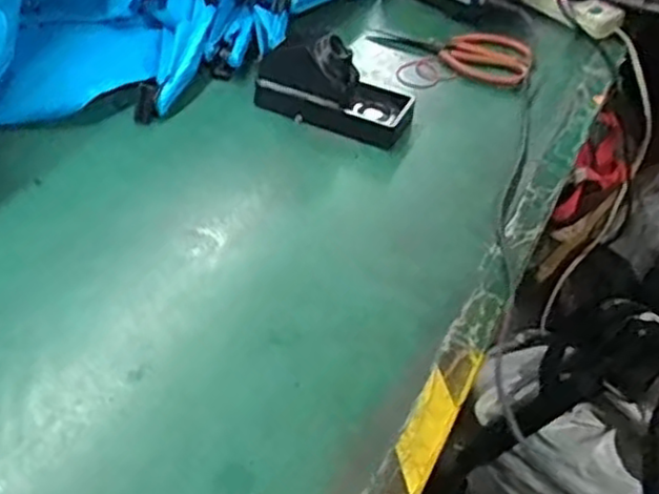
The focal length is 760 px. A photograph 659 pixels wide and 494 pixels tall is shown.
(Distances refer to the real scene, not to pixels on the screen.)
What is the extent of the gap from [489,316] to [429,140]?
206 millimetres

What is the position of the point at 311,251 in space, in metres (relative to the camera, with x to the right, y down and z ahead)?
(-0.015, 0.004, 0.619)

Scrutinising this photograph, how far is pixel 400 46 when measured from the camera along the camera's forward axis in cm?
82.0

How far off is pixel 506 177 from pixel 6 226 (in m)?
0.43

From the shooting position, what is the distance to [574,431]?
0.95 m

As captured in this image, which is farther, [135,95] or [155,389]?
[135,95]

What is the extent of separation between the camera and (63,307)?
1.809 feet

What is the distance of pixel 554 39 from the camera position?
80.8 centimetres

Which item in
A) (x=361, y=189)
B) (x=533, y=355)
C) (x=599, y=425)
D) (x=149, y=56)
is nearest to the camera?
(x=361, y=189)

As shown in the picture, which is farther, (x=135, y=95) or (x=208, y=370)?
(x=135, y=95)

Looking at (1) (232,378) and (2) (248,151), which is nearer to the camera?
(1) (232,378)

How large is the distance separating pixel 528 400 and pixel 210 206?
21.95 inches

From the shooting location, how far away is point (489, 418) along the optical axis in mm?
1016

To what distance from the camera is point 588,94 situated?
2.538 feet

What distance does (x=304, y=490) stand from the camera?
0.47 metres

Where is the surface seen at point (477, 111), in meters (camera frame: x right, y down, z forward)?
(0.146, -0.134, 0.753)

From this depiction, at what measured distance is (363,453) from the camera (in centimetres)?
49.3

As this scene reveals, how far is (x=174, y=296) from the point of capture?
0.57m

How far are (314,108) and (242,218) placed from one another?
150 mm

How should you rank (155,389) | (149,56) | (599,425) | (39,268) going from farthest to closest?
(599,425), (149,56), (39,268), (155,389)

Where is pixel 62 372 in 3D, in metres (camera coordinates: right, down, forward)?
(-0.181, 0.085, 0.510)

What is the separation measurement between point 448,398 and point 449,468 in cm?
57.5

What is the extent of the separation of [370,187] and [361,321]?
0.15 meters
